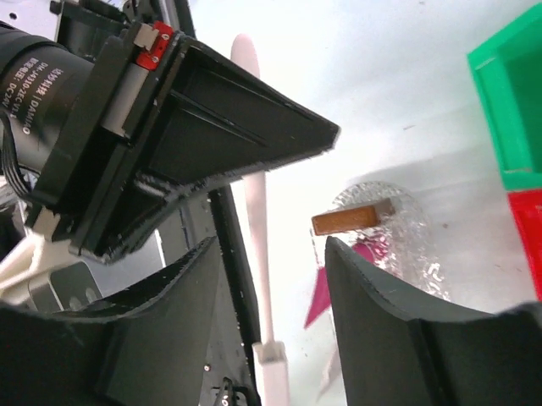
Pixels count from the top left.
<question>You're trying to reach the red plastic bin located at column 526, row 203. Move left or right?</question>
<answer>right</answer>
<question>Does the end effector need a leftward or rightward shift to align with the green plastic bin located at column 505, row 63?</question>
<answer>right</answer>
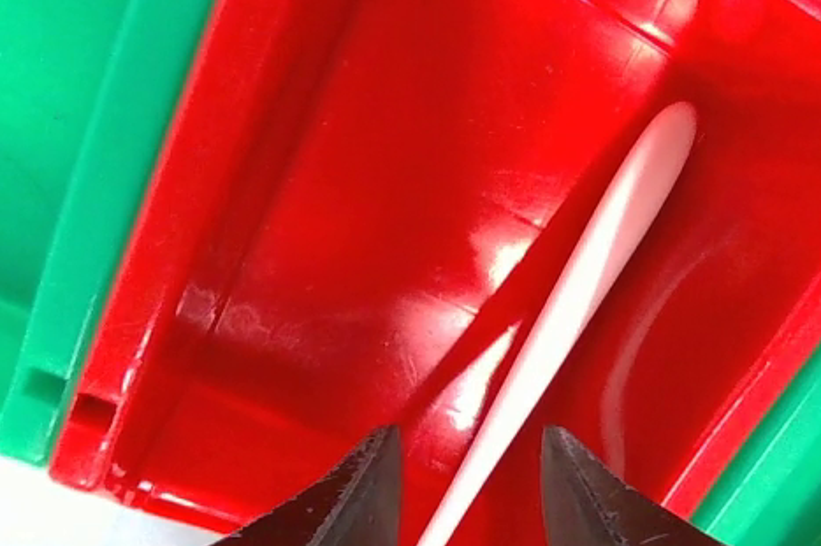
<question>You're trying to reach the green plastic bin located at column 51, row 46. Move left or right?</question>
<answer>left</answer>
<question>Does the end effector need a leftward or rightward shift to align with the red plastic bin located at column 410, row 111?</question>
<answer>left</answer>
